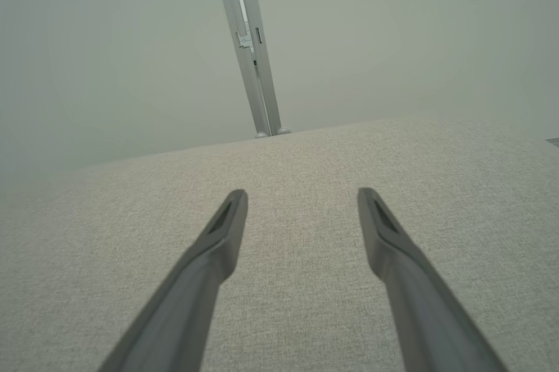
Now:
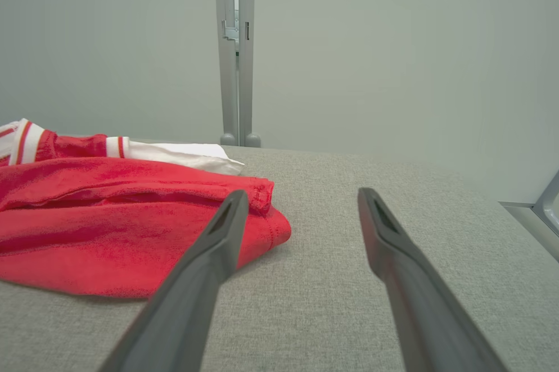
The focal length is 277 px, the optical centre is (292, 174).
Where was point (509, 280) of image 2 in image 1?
[542, 187]
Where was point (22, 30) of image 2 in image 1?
[73, 85]
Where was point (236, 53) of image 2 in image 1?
[254, 62]
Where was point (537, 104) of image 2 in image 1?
[557, 32]
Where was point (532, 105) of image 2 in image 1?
[552, 35]
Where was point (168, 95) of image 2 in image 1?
[203, 110]
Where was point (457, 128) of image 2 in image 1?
[479, 76]
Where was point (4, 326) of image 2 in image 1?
[142, 283]
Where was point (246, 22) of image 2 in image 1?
[256, 27]
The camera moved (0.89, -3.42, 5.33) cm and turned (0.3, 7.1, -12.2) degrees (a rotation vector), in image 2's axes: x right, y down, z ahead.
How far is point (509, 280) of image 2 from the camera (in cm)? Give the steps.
Same point in image 1: (542, 187)
Lens distortion: too large to triangulate
Depth ≈ 25.3 cm
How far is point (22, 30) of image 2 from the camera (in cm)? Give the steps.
Same point in image 1: (73, 85)
Lens distortion: too large to triangulate
Depth ≈ 58.1 cm
